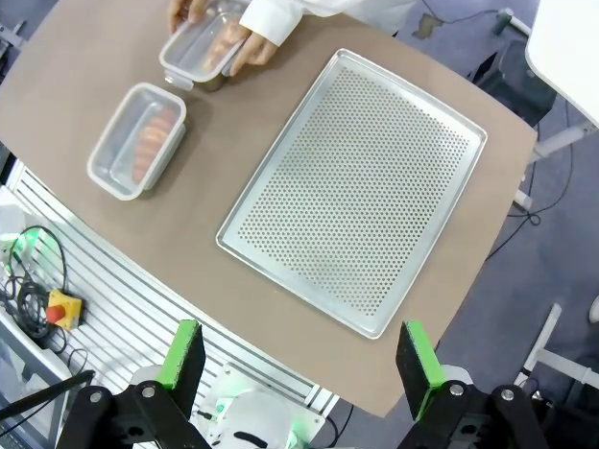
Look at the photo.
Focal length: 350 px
Checking: how far is the spot at pixel (116, 361) from my camera right now?
0.696 metres
What's the distance between the spot at pixel (321, 212) and the spot at pixel (523, 258)?
1.310 metres
Please tell me the depth of the spot at pixel (446, 312) as seen from the camera.
0.528 metres
Range to the spot at pixel (321, 212)?
0.553 metres
Check if the spot at pixel (523, 258) is closer to camera than the spot at pixel (330, 80).
no
the depth at the spot at pixel (560, 99)?
1.406 metres
How much distance separates the camera from the spot at pixel (567, 242)?
1.365 metres
How far apart, point to point, are the spot at pixel (567, 242) and the spot at pixel (330, 80)?
1.539 metres
